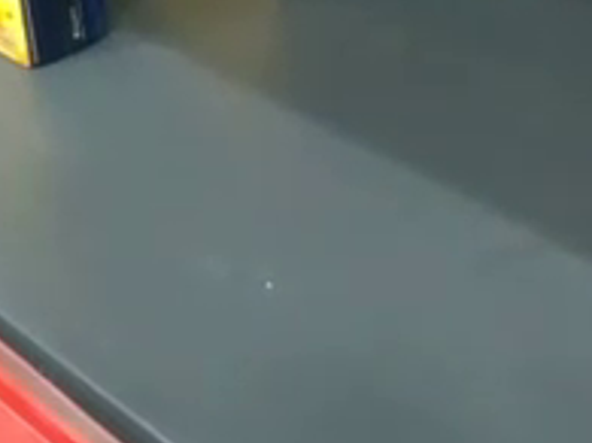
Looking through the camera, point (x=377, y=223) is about 25.7 cm away.
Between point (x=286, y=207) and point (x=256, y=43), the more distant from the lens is point (x=256, y=43).
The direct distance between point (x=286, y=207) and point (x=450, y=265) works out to 4.7 cm.
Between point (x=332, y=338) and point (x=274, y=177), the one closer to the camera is point (x=332, y=338).
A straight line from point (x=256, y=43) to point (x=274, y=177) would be 7.6 cm long.
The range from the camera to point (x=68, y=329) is 23.0 cm.
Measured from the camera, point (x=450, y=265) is 24.3 cm away.
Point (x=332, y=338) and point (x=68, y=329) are 6.2 cm apart.
